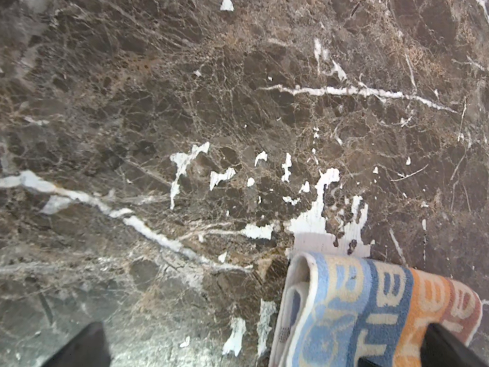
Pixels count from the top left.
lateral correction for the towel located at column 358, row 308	Right.
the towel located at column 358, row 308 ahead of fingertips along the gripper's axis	12.0 cm.
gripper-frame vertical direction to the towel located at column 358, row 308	Down.
